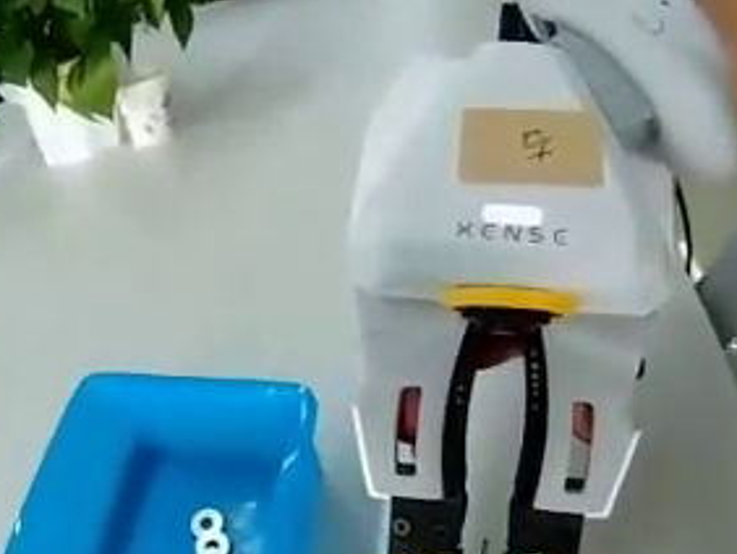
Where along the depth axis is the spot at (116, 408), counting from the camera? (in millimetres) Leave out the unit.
246
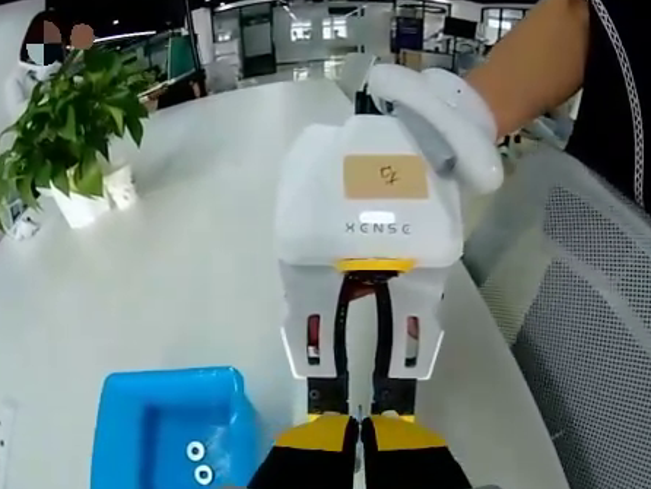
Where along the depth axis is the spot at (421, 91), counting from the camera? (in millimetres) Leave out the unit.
92
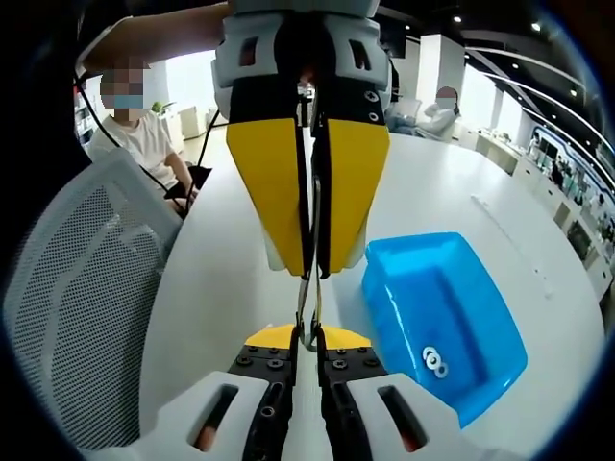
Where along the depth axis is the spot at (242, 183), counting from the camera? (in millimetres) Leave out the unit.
340
